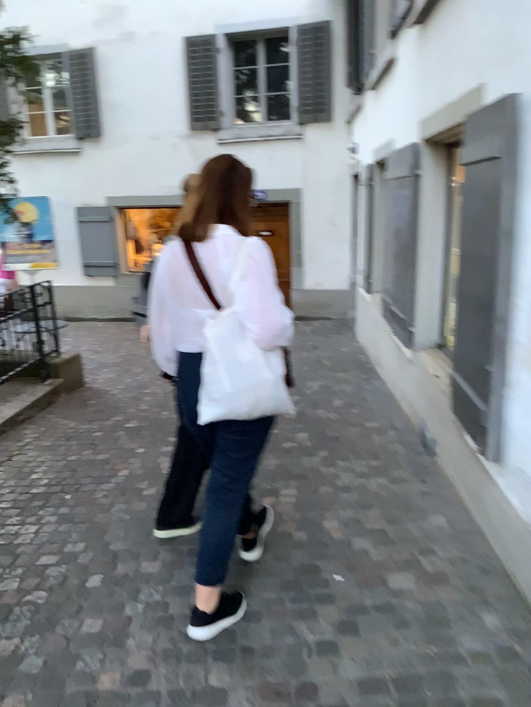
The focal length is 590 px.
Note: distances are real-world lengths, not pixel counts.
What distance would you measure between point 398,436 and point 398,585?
72.8 inches

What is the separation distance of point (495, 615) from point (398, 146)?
3460 mm

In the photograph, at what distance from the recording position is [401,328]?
15.3ft

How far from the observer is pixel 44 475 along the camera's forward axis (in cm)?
379

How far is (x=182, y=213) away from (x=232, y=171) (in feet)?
0.70

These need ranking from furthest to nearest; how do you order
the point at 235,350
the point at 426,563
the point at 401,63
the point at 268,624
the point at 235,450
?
the point at 401,63 → the point at 426,563 → the point at 268,624 → the point at 235,450 → the point at 235,350

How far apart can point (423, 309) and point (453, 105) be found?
1.50 meters

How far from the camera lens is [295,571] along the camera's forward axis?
8.20ft

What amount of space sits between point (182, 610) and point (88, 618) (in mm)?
361

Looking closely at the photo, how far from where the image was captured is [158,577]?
2.55 metres

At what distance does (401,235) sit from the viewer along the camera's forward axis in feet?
14.8

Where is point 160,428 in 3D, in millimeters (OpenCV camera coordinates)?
(-811, 643, 4598)

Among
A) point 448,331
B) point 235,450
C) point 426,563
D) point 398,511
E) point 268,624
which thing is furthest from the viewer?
point 448,331

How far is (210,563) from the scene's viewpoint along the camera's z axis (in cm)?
209

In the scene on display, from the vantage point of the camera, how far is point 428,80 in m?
3.69

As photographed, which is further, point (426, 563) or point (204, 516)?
point (426, 563)

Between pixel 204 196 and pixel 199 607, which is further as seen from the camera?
pixel 199 607

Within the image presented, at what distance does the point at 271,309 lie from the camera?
1832 mm

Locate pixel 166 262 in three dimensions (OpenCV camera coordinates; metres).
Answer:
(-0.34, -0.29, 2.01)

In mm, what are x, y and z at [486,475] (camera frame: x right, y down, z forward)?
(959, 559, 2543)

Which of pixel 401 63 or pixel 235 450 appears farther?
pixel 401 63

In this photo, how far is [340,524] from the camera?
288 centimetres

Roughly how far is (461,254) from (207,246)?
1.45m
